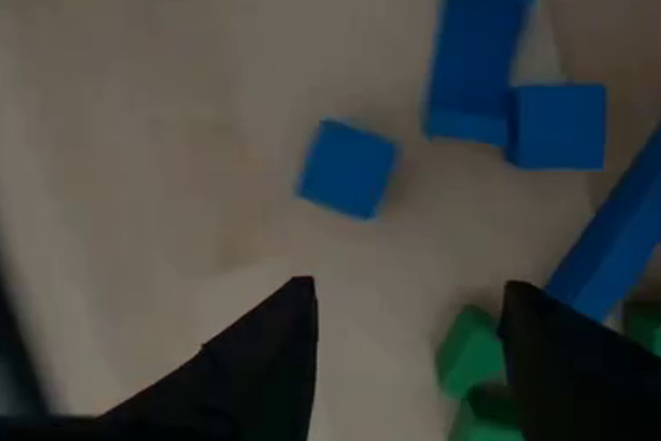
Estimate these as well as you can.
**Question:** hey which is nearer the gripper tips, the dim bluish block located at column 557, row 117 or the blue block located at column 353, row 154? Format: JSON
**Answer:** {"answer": "blue block"}

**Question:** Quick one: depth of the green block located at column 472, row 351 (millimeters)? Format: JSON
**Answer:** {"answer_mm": 214}

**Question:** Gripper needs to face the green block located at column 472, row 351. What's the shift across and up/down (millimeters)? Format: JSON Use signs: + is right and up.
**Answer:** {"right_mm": 34, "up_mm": -69}

